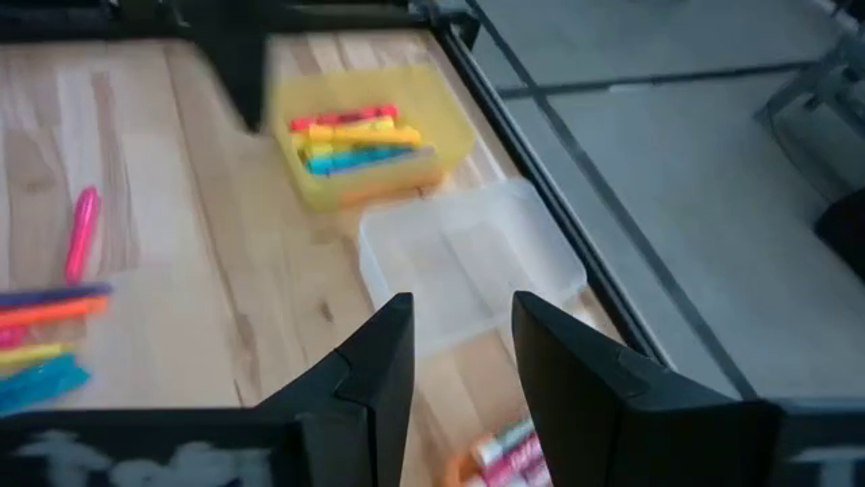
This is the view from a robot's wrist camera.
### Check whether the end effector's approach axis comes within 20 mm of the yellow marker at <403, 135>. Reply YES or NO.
NO.

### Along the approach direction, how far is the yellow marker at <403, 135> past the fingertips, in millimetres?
405 mm.

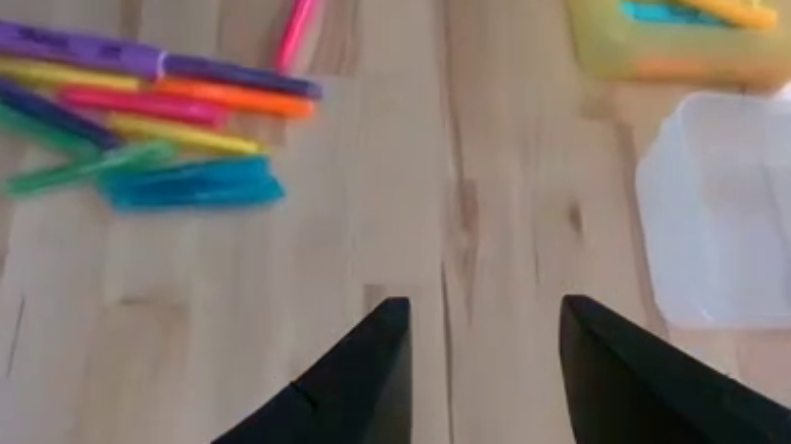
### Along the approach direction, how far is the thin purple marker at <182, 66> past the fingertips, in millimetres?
285 mm.

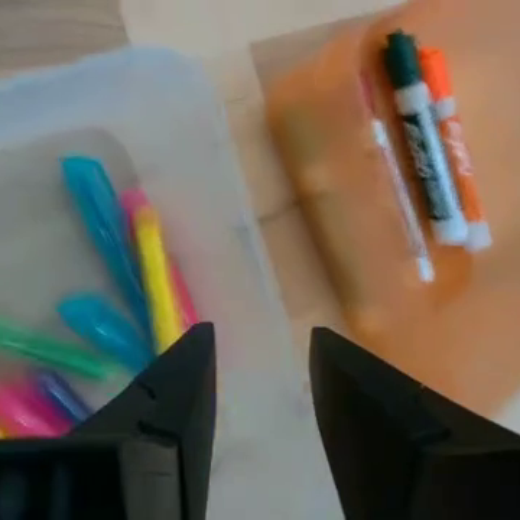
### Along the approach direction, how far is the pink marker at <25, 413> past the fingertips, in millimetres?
49 mm.

